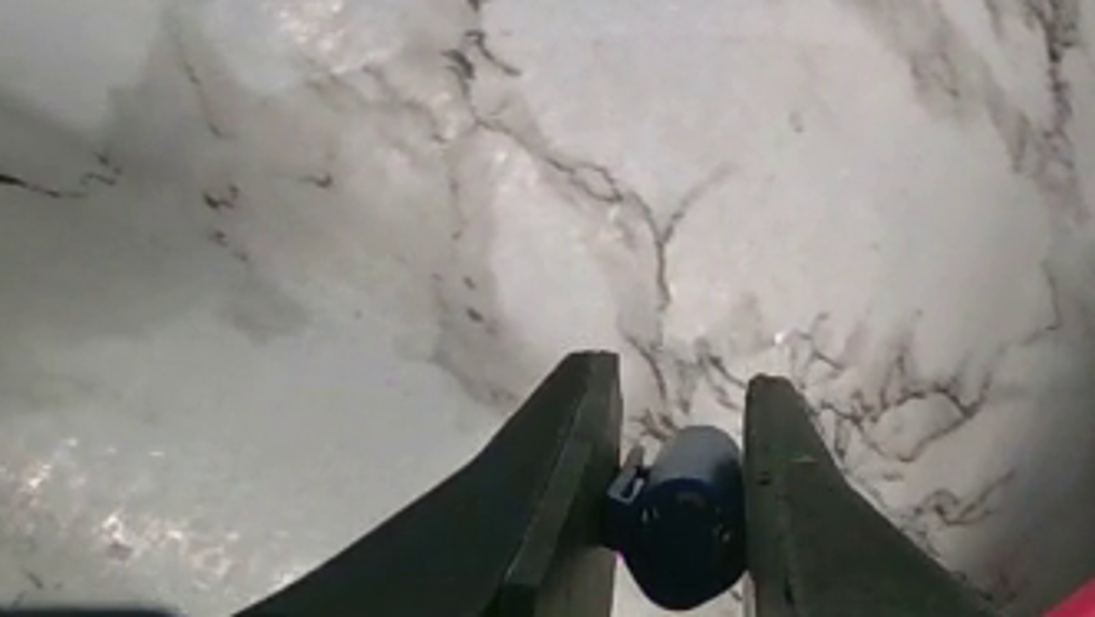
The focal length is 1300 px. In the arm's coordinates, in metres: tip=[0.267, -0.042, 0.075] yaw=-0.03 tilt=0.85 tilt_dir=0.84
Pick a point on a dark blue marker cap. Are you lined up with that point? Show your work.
Dark blue marker cap: at (681, 519)
Where the gripper would land if it went straight down: (436, 279)
Offset right in the image ≈ -0.015 m (measured parallel to the ground, though from here the point appears right of the landing spot)
Offset up in the image ≈ 0.000 m
Image right, in the arm's axes = (cos(yaw), sin(yaw)) = (cos(-0.03), sin(-0.03)) = (1.000, -0.030)
Image up, in the arm's axes = (-sin(yaw), cos(yaw)) = (0.030, 1.000)
Move = offset right · image right + offset up · image up = -0.015 · (1.000, -0.030) + 0.000 · (0.030, 1.000) = (-0.015, 0.000) m
Goal = tip + move = (0.267, -0.042) + (-0.015, 0.000) = (0.252, -0.042) m
Distance to move = √((-0.015)² + 0.000²) = 0.015 m
Lined up (within 0.02 m)? 0.015 < 0.02, so yes
